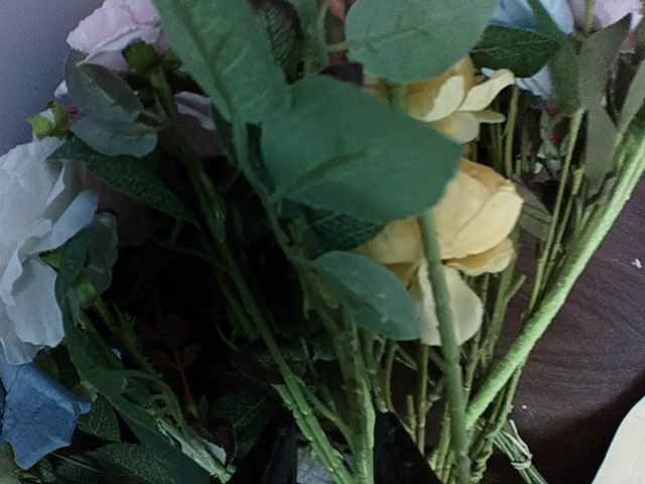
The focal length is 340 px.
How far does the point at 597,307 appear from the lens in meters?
0.176

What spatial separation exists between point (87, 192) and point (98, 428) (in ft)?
0.303

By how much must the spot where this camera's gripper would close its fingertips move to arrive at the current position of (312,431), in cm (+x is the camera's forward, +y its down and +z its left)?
(2.3, 1.4, 0.8)

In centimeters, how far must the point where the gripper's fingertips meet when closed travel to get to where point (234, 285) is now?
5.9

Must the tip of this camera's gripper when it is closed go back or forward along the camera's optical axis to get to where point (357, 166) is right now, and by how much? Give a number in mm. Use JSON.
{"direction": "back", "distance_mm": 33}

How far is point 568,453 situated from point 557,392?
53 millimetres

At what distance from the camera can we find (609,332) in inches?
6.87

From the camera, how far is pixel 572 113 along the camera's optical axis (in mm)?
100

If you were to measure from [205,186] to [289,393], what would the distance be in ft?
0.263

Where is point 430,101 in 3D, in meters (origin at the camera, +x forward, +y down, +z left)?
(0.092, -0.045, -0.030)

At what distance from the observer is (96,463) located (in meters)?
0.096

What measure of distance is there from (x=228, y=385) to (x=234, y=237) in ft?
0.192

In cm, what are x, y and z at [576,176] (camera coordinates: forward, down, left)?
(11.0, -3.1, -10.0)

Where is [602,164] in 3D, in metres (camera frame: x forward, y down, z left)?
(0.102, -0.035, -0.108)

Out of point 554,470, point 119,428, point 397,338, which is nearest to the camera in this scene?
point 397,338

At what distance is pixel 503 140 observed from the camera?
125 millimetres

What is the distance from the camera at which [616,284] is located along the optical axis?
0.585ft

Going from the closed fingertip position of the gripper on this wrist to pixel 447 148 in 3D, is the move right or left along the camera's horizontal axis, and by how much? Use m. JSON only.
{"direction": "right", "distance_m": 0.021}

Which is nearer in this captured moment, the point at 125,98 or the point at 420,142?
the point at 420,142

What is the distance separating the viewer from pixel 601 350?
0.173 metres

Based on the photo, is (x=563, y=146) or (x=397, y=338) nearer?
(x=397, y=338)

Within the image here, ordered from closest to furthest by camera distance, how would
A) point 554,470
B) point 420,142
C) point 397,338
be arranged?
point 420,142, point 397,338, point 554,470

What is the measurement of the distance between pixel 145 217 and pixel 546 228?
0.497 feet

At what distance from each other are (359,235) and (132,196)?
0.068m

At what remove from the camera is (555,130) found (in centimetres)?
11.2

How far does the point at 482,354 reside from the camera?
0.420 feet

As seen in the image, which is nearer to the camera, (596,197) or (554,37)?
(554,37)
